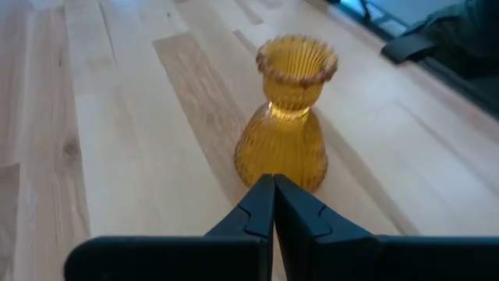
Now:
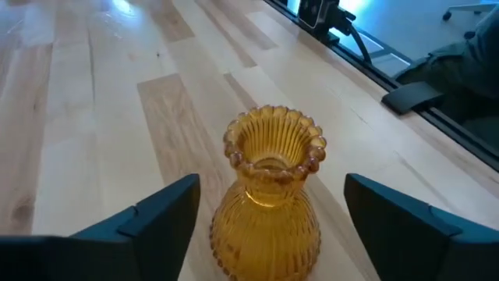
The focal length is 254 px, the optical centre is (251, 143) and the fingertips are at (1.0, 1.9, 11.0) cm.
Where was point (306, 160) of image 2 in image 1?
[322, 73]
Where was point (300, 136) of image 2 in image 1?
[316, 57]
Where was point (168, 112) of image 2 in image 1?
[185, 66]
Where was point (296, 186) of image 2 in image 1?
[313, 95]
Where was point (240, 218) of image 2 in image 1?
[266, 135]
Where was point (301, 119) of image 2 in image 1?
[317, 43]
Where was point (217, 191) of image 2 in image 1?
[236, 128]
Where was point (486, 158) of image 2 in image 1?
[479, 102]
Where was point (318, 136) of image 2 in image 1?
[331, 55]
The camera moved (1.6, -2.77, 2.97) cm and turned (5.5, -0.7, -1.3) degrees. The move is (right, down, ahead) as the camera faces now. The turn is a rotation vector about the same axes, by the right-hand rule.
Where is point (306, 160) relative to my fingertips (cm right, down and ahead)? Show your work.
In image 1: (322, 73)
Lens distortion: small
Corrected for the turn = (322, 73) rotated by (-5.5, 0.7, 1.3) degrees = (325, 100)
Disparity in y = 100 − 160 = -60 px
Pixels from centre = 100 − 143 = -43 px
Depth = (focal length × move down − pixels from centre × move ahead) / disparity = (254 × (-2.77) − (-43) × 2.97) / (-60) = (-703.58 − (-127.71)) / (-60) = -575.87 / (-60) = 9.6 cm
Right of the camera = (x − centre x) × depth / focal length = (306 − 251) × 9.6 / 254 = 2.1 cm
Down from the camera = (y − centre y) × depth / focal length = (160 − 143) × 9.6 / 254 = 0.6 cm
From the fingertips = (right, down, depth) − fingertips = (2.1, 0.6, 9.6) − (1.0, 1.9, 11.0) = (1.1, -1.3, -1.4) cm
Between the fingers? maybe
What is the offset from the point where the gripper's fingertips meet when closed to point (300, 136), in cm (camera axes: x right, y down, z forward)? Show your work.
In image 1: (316, 57)
Lens distortion: small
Corrected for the turn = (316, 57) rotated by (-5.5, 0.7, 1.3) degrees = (319, 85)
Disparity in y = 85 − 136 = -51 px
Pixels from centre = 85 − 143 = -58 px
Depth = (focal length × move down − pixels from centre × move ahead) / disparity = (254 × (-2.77) − (-58) × 2.97) / (-51) = (-703.58 − (-172.26)) / (-51) = -531.32 / (-51) = 10.4 cm
Right of the camera = (x − centre x) × depth / focal length = (300 − 251) × 10.4 / 254 = 2.0 cm
Down from the camera = (y − centre y) × depth / focal length = (136 − 143) × 10.4 / 254 = -0.3 cm
From the fingertips = (right, down, depth) − fingertips = (2.0, -0.3, 10.4) − (1.0, 1.9, 11.0) = (1.0, -2.2, -0.6) cm
Between the fingers? no
